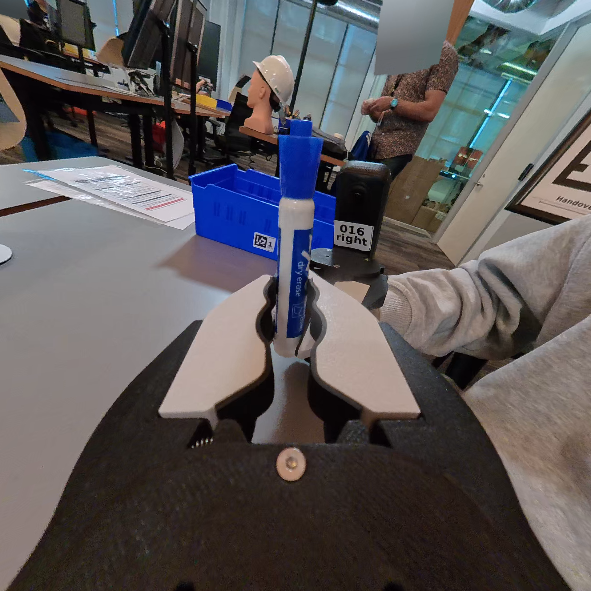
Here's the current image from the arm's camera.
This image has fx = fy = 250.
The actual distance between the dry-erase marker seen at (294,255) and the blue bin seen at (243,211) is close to 0.34m.
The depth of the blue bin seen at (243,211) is 0.42m.
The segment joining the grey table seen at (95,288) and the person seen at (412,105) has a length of 2.05m.
